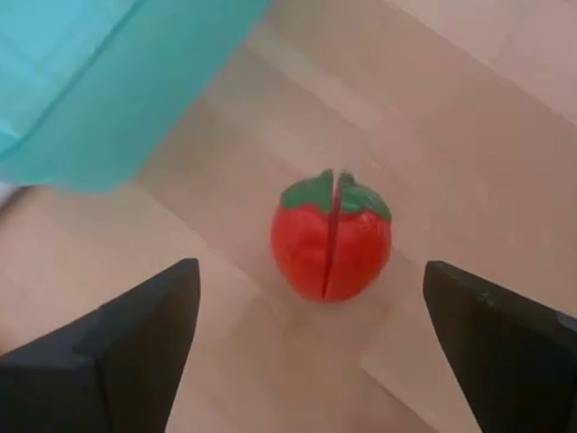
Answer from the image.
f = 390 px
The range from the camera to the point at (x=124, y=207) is seven inches.
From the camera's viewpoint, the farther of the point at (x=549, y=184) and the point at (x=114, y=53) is the point at (x=549, y=184).
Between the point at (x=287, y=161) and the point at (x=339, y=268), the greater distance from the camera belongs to the point at (x=287, y=161).
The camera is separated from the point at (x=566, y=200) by seven inches.
